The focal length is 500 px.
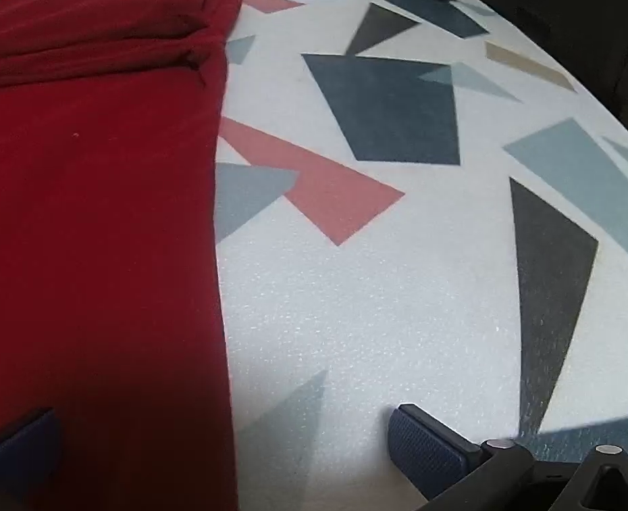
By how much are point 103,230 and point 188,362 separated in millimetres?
77

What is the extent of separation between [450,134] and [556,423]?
0.187m

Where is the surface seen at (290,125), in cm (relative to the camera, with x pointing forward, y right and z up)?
(28.0, -1.2, 7.3)

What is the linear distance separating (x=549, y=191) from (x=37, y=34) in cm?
35.5

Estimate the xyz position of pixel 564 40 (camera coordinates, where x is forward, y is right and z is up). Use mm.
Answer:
(448, 269, 222)

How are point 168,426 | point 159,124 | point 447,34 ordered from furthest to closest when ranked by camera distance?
point 447,34 → point 159,124 → point 168,426

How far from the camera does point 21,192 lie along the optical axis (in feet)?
0.696

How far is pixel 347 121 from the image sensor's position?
290mm

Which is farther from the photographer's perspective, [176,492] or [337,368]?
[337,368]

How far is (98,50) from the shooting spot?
30.8 cm

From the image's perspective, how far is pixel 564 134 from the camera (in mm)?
324

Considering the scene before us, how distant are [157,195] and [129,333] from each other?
7.6 centimetres

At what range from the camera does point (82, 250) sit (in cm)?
19.1

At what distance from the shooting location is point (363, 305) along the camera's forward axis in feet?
0.630

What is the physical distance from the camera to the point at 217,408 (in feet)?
0.494

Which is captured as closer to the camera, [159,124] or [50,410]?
[50,410]

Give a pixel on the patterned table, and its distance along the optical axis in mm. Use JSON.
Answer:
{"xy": [419, 297], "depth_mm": 199}

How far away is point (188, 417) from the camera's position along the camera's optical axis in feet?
0.465
